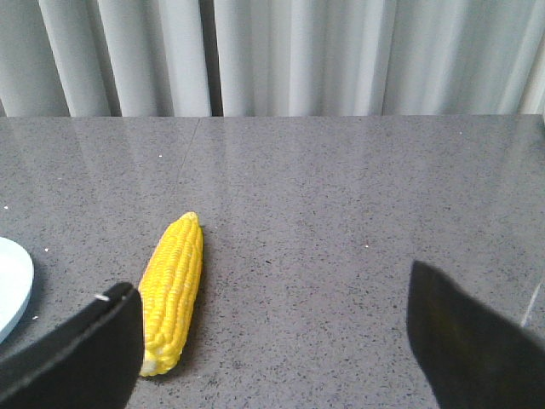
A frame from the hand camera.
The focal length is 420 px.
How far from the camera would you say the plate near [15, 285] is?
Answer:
15.2 in
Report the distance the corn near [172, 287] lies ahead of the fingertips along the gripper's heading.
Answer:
7.4 in
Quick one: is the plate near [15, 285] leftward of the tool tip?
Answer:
yes
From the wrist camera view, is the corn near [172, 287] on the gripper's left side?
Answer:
yes
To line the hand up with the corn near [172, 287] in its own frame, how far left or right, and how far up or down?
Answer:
left: 3.2 in; down: 4.5 in
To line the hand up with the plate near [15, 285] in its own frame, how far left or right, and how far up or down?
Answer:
left: 9.3 in; down: 5.6 in
